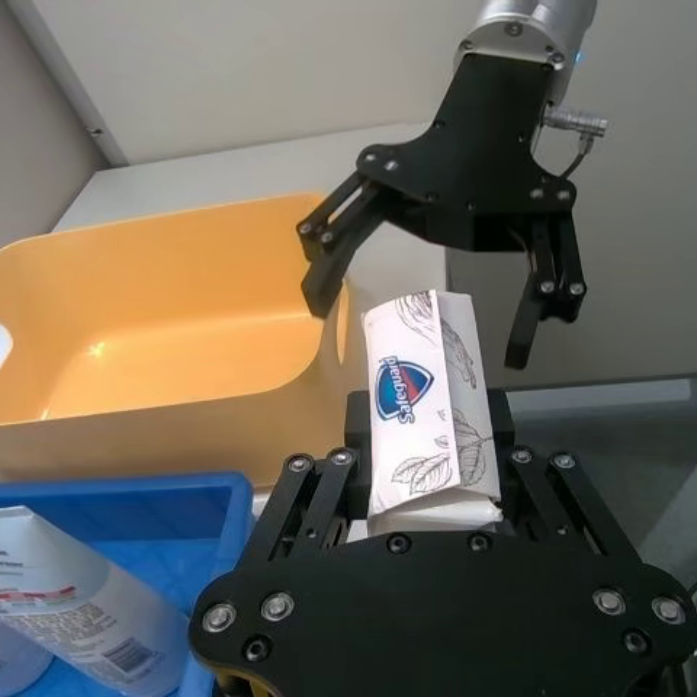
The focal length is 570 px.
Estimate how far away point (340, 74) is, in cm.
73.9
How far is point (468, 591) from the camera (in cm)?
10.9
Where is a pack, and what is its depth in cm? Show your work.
Location: (421, 400)
Endpoints: (370, 413), (486, 409)
Span in pixels = √((486 − 370)² + (413 − 409)²) = 116 px
Actual span ≈ 3.1 cm
Distance = focal length × actual span ÷ span in pixels = 570 × 3.1 ÷ 116 = 15.2 cm
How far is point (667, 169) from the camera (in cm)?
85.7
